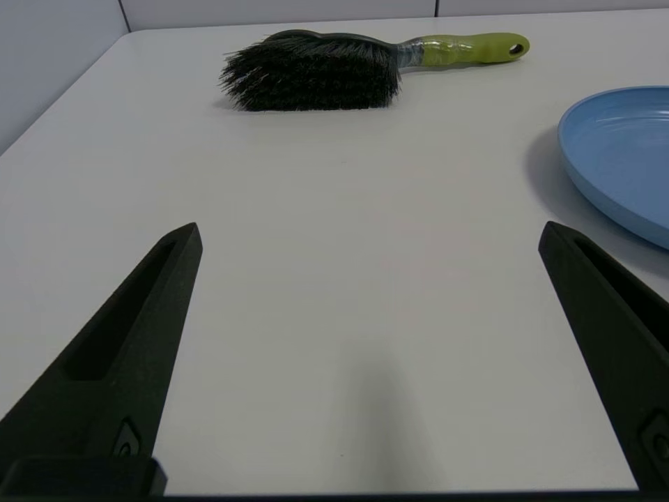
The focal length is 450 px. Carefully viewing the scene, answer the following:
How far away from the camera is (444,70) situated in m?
0.456

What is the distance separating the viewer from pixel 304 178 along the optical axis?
1.057ft

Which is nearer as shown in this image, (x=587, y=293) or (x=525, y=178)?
(x=587, y=293)

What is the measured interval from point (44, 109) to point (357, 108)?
30.0 centimetres

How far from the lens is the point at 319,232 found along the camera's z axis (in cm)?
27.8

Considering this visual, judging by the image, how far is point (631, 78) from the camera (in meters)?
0.423

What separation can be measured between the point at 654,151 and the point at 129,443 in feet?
1.229

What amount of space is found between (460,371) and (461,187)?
0.146 metres

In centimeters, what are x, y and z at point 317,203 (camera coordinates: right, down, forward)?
(-1.1, -3.1, 30.0)

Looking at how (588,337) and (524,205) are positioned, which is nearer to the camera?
(588,337)

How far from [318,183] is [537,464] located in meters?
0.216

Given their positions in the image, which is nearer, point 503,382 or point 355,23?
point 503,382

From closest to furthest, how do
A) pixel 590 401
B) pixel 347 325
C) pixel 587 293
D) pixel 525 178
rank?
pixel 587 293, pixel 590 401, pixel 347 325, pixel 525 178

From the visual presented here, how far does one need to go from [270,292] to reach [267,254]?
1.20 inches

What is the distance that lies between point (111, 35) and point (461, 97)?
1.439ft

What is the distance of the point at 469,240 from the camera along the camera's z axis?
264 millimetres

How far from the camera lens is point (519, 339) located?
0.210m

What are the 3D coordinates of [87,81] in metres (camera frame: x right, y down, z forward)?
(-0.263, -0.180, 0.481)

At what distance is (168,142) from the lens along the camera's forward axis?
374 millimetres

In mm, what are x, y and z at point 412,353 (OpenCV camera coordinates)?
(36, 48, 209)

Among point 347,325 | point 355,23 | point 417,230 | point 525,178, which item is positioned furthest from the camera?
point 355,23

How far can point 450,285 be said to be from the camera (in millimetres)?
239

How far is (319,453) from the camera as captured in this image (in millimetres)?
176
